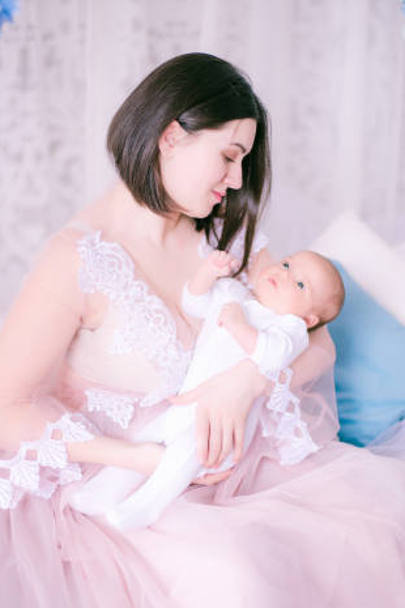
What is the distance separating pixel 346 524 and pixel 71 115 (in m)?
1.67

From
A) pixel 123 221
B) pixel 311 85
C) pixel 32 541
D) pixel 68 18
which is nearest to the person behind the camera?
pixel 32 541

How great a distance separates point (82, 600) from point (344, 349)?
105 centimetres

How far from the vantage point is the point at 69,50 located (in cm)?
233

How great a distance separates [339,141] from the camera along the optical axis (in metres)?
2.80

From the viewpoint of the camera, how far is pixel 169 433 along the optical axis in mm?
1386

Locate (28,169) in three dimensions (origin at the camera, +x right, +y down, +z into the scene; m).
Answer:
(-0.56, -0.44, 2.31)

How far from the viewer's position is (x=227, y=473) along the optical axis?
56.7 inches

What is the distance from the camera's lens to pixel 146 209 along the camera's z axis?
5.18 ft

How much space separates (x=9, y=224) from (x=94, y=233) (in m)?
0.99

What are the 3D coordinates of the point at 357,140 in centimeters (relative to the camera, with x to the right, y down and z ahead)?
(61, -64, 277)

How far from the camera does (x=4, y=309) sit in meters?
2.22

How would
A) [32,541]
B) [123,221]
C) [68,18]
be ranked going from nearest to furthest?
[32,541] < [123,221] < [68,18]

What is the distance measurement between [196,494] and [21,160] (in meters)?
1.35

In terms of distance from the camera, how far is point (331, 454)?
1.56 metres

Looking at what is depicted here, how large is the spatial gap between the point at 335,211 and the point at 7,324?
5.91 ft

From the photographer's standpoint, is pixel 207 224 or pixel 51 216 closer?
pixel 207 224

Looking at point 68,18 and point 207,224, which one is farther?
point 68,18

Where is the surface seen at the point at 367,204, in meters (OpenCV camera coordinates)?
(0.71, -0.43, 3.03)

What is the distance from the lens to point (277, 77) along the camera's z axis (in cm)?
261

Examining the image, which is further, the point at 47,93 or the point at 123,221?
the point at 47,93

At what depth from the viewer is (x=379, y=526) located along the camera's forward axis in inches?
52.2

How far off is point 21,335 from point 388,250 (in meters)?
1.32
